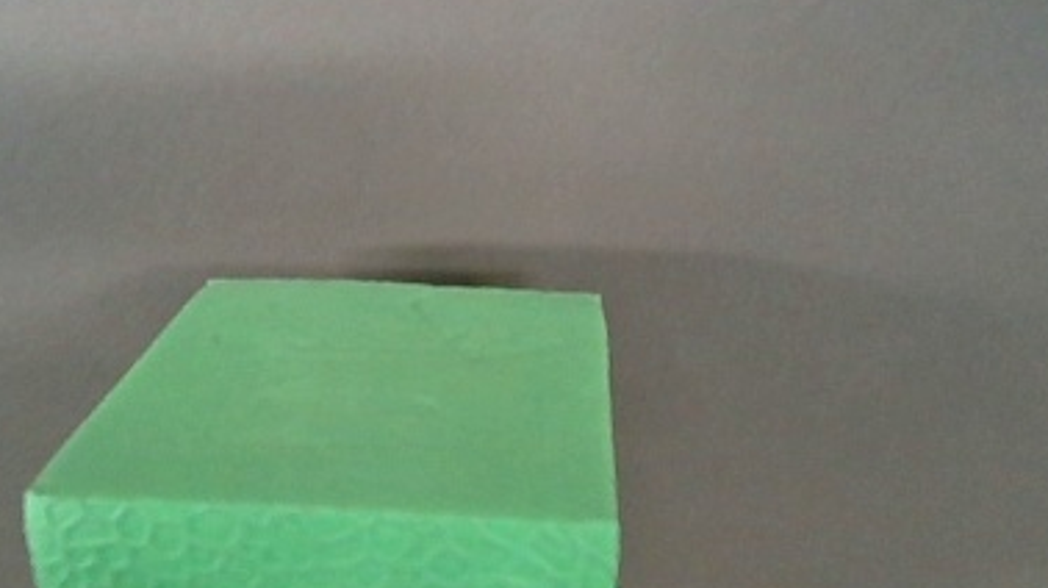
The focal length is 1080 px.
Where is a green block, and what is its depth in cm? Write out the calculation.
Position in the image: (322, 539)
Edges: (37, 586), (614, 586)
Size in the image = 614 - 37 = 577 px
Real size ~ 6.0 cm
Depth = focal length * real size / size in the image = 1080 * 6.0 / 577 = 11.2 cm
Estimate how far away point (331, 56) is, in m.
0.182
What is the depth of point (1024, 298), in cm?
18.6
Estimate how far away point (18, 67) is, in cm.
18.7
